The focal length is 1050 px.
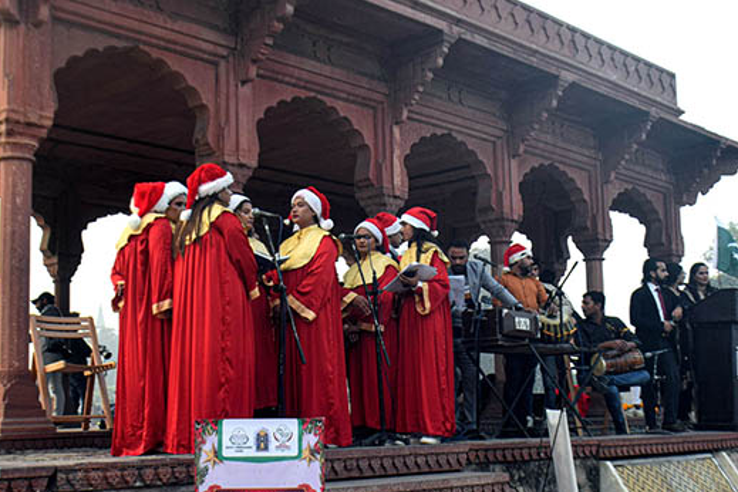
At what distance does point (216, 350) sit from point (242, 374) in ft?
0.78

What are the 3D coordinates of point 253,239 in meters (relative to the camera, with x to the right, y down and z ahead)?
(-0.83, -0.05, 7.60)

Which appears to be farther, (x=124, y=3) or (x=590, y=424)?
(x=590, y=424)

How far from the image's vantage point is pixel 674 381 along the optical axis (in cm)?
1089

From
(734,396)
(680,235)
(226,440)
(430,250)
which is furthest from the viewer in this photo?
(680,235)

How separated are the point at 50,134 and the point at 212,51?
4201 mm

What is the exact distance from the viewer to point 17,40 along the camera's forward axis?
8423 mm

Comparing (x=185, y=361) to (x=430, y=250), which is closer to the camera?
(x=185, y=361)

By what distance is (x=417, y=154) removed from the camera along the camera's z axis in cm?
1528

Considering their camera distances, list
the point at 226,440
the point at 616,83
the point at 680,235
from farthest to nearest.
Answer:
the point at 680,235
the point at 616,83
the point at 226,440

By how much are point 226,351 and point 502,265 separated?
709 cm

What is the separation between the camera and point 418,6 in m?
11.2

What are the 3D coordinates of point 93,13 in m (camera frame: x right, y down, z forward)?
(-2.38, -2.00, 8.92)

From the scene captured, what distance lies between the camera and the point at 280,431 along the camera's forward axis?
4.85 metres

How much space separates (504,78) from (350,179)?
159 inches

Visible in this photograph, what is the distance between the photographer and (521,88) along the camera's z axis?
44.0ft

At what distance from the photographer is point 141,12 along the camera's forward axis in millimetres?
9299

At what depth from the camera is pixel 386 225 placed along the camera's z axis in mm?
9204

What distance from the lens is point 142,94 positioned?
11.9 m

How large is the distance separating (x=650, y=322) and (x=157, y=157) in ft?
23.4

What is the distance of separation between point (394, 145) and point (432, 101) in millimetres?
1031

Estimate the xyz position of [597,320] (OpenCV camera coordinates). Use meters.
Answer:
(2.35, 0.76, 10.97)

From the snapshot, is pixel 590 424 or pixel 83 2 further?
pixel 590 424
